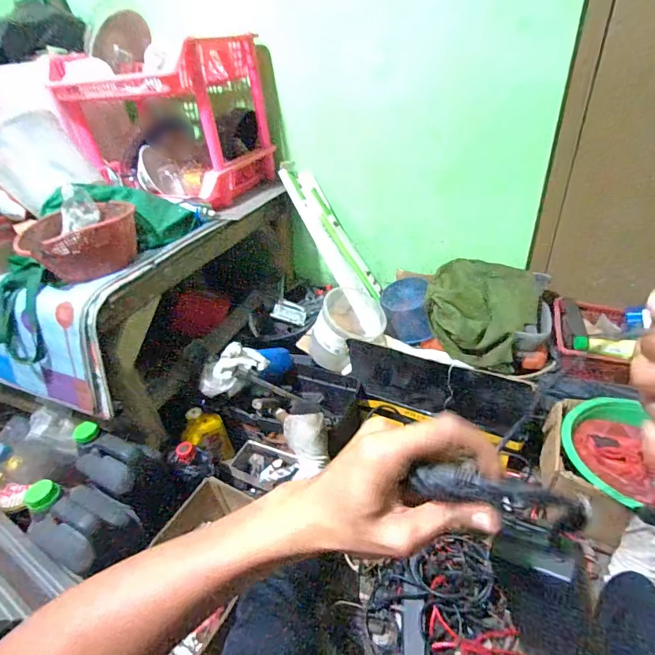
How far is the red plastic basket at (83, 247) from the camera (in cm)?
77.0
